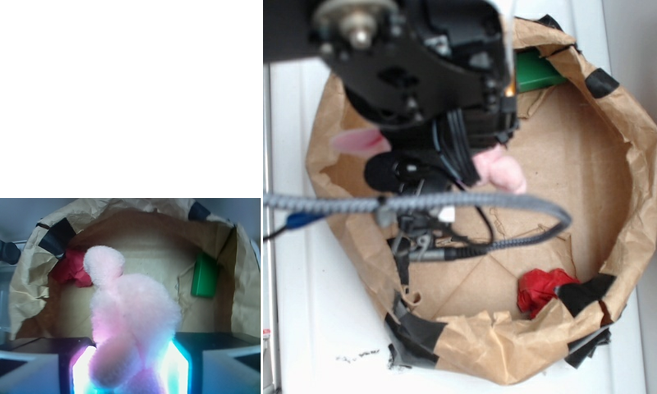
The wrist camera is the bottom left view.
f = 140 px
[request] the surface at 14,298 vs the surface at 199,298, which is further away
[reply] surface at 199,298
[request] depth of the brown paper basin at pixel 28,279
[centimetres] Leave out the unit.
[reply] 12.9
[request] I'd like the distance from the camera to the surface at 71,330. [centimetres] Leave out the unit.
[reply] 22.4
[request] Tell me how much more distant the surface at 81,309 is than the surface at 45,230. [centimetres] Leave out the unit.
[reply] 9.9
[request] How far into the scene is the surface at 140,252, counting from the camera? [centimetres] Leave out the unit.
[reply] 22.8
[request] What's the z-distance of the surface at 38,309 from the camera? [centimetres] Leave out the unit.
[reply] 13.1
